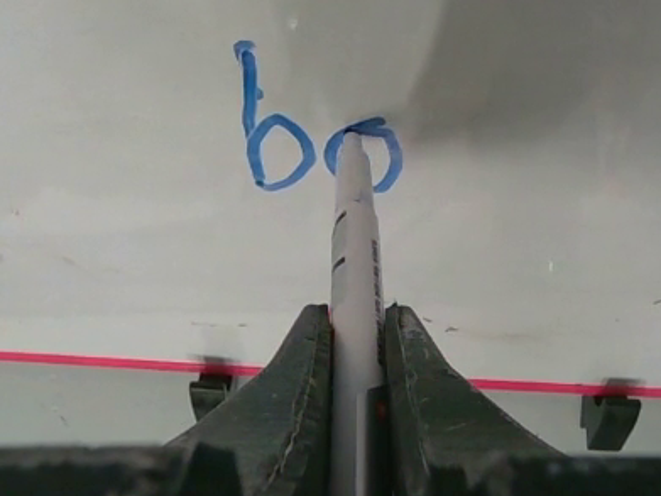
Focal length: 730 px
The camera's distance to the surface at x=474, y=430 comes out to 8.3 cm.
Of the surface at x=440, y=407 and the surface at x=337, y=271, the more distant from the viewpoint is the surface at x=337, y=271.
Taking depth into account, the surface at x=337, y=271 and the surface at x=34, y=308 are 16.4 cm apart.
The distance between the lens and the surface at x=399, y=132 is 18.4 cm.
